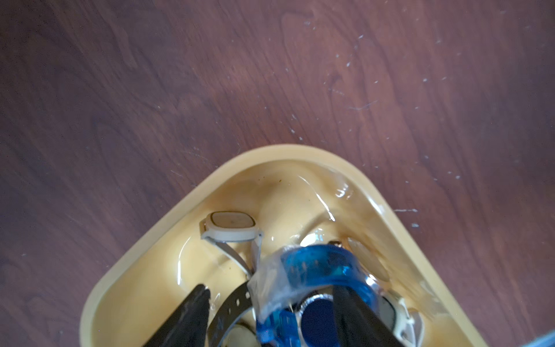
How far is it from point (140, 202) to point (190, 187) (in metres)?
0.041

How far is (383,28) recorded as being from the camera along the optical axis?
0.130 meters

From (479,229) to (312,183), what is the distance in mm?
143

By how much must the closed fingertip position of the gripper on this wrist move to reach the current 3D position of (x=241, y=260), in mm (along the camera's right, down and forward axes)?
(-25, 9, 54)

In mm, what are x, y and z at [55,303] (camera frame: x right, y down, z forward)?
(-187, 101, 166)

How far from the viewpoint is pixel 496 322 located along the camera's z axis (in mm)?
173

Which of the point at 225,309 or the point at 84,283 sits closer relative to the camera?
the point at 225,309

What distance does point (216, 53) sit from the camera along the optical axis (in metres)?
0.131

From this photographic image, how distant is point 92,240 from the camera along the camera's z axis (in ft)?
0.509

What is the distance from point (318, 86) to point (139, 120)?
5.07 inches

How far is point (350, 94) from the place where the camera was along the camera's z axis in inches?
5.41

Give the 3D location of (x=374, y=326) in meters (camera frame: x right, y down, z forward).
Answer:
(0.034, 0.047, 0.065)

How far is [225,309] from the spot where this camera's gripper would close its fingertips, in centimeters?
6.0

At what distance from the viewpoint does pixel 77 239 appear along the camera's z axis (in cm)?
15.5

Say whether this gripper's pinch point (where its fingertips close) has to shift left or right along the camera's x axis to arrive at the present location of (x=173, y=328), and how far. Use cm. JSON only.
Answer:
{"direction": "left", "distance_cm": 3.3}

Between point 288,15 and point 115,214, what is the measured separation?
18.6 centimetres

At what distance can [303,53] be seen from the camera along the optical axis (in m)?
0.132

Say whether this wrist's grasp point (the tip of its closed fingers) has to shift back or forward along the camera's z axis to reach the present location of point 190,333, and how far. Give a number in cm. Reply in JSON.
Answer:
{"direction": "back", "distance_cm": 2.6}

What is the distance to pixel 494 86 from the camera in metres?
0.137

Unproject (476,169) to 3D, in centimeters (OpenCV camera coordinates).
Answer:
(15.5, -0.6, 14.8)

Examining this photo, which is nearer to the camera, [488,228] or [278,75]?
[278,75]

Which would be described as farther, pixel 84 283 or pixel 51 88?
pixel 84 283

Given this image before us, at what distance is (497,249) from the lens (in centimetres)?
16.0

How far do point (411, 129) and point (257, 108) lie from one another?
0.113 meters

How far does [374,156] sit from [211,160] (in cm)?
12.2
